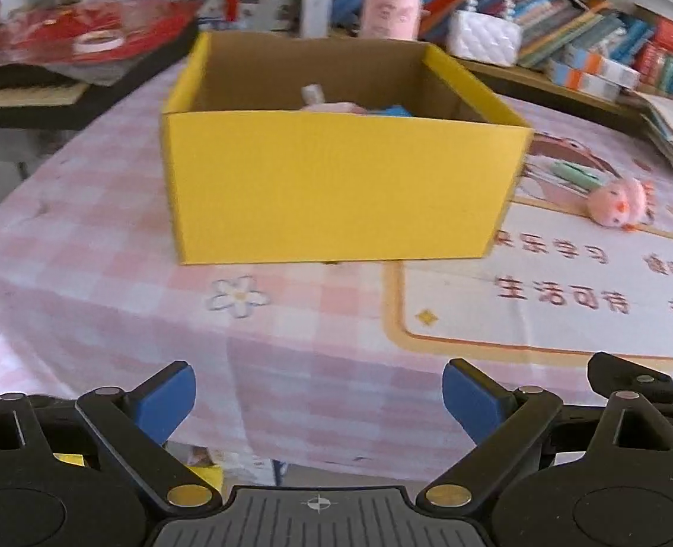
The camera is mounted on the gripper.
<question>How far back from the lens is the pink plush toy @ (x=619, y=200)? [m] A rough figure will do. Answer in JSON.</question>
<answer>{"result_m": 0.39}</answer>
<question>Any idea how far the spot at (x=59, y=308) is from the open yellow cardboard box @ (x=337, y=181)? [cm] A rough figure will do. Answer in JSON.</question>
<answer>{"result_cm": 22}</answer>
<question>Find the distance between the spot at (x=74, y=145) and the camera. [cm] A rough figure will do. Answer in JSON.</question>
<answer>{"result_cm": 42}</answer>
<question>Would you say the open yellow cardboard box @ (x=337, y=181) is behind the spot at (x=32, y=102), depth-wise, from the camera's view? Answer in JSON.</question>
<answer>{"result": false}</answer>
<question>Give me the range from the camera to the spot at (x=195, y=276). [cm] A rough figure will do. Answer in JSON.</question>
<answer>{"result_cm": 30}</answer>
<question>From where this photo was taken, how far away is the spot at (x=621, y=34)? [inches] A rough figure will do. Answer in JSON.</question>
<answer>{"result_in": 25}</answer>
